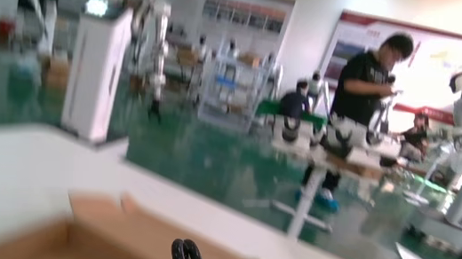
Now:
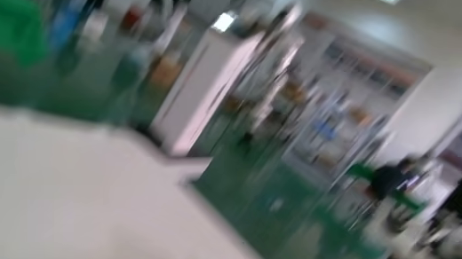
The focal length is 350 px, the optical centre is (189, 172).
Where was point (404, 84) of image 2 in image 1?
[278, 21]
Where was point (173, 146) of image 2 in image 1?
[89, 137]
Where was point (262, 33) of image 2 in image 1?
[131, 8]
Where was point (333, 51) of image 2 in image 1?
[209, 8]
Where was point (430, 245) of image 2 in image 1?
[321, 141]
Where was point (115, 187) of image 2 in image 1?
[39, 164]
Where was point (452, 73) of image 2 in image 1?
out of view
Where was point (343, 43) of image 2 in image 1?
out of view
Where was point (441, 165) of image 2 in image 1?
[327, 80]
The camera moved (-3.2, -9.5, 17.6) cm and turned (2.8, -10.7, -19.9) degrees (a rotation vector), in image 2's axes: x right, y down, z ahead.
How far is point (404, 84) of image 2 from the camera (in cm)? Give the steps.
Match in image 1: (278, 21)
Lens distortion: small
Without the rotation = (278, 21) rotated by (-2.8, 10.7, 19.9) degrees = (396, 82)
Disparity in x = 396 - 404 = -8 px, too small to triangulate
Estimated depth: about 546.1 cm
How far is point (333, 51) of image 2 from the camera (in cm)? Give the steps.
Match in image 1: (209, 8)
Lens distortion: small
Without the rotation = (209, 8) rotated by (-2.8, 10.7, 19.9) degrees = (327, 50)
Disparity in x = 327 - 333 = -6 px, too small to triangulate
Estimated depth: about 594.1 cm
